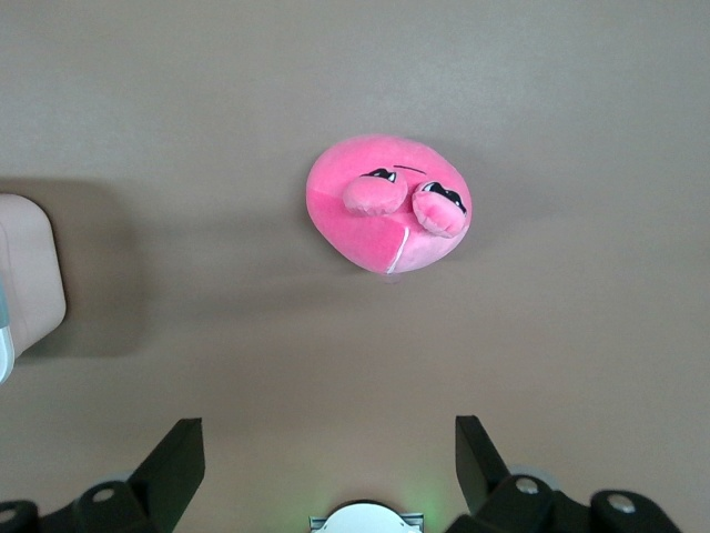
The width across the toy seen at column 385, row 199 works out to 16.9 centimetres.
